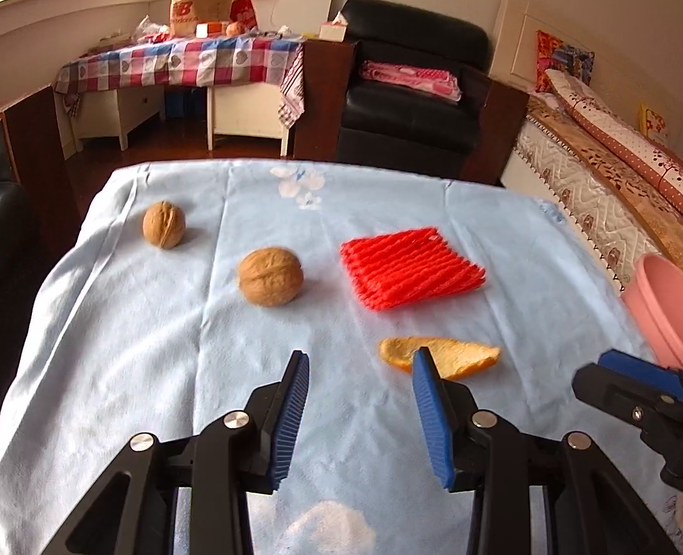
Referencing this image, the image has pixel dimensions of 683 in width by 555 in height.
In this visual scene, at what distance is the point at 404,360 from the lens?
0.173 metres

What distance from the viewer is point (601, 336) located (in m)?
0.222

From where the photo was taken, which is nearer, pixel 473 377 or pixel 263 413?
pixel 263 413

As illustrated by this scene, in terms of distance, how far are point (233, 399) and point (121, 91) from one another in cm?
169.4

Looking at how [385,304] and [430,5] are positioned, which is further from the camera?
[430,5]

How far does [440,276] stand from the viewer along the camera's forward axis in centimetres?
20.9

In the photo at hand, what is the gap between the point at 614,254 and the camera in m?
0.649

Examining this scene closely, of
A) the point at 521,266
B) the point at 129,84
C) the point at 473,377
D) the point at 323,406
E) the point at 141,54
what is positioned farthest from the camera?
the point at 129,84

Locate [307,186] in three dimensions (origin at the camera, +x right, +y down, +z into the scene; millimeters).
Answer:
(-31, -81, 285)

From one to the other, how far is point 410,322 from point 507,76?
188.4 cm

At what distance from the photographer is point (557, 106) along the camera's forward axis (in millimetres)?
1191

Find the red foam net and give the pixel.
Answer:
(411, 268)

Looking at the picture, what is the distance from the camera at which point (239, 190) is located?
272 mm

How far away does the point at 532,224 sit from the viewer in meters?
0.313

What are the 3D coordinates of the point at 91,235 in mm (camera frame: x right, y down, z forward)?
(-194, -32, 197)

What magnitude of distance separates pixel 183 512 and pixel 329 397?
99 millimetres

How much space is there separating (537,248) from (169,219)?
0.337 meters

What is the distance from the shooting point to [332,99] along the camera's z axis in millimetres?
1127
